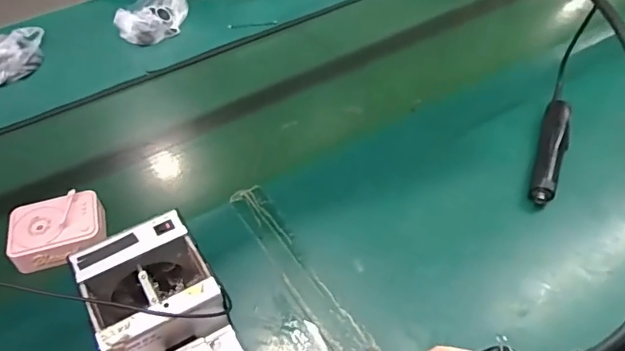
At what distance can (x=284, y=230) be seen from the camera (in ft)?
2.25

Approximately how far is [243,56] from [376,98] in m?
0.40

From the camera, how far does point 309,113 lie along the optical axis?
88.5 centimetres

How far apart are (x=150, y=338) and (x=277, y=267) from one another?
9.21 inches

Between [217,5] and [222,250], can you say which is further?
[217,5]

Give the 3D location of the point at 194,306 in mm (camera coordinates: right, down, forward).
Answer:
(-116, 128, 447)

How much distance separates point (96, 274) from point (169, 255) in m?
0.08

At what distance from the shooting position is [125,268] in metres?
0.48

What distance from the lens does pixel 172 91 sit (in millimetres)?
1035

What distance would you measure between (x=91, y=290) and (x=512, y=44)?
75.9 cm

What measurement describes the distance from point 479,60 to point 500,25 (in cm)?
6.7

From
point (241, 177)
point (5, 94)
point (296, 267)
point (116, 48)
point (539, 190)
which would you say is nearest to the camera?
point (296, 267)

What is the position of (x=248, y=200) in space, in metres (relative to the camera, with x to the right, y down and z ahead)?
(-0.098, 0.038, 0.710)

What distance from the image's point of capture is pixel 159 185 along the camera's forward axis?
77.3 centimetres

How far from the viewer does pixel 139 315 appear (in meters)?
0.43

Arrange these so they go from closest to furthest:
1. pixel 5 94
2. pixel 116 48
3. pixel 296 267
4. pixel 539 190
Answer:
pixel 296 267, pixel 539 190, pixel 5 94, pixel 116 48

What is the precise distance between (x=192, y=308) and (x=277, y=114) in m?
0.50

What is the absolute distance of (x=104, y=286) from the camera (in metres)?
0.47

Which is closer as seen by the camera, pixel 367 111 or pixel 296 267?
pixel 296 267

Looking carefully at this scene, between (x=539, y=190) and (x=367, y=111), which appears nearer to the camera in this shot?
(x=539, y=190)

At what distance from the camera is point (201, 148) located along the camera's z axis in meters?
0.83

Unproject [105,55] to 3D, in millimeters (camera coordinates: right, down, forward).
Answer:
(-455, -262, 1021)

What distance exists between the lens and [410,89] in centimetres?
88.5
